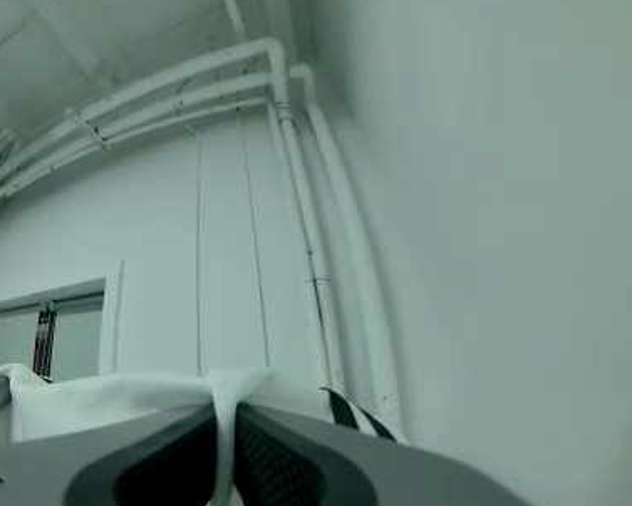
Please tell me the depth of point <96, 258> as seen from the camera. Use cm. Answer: Roughly 112.0 cm
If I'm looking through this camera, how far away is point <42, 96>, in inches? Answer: Roughly 49.0 in
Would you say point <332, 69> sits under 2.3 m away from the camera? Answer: Yes
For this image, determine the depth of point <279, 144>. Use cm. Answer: Roughly 131.5 cm
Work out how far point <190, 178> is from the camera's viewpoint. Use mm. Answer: Roughly 1329 mm
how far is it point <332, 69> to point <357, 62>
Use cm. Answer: Roughly 45.3 cm
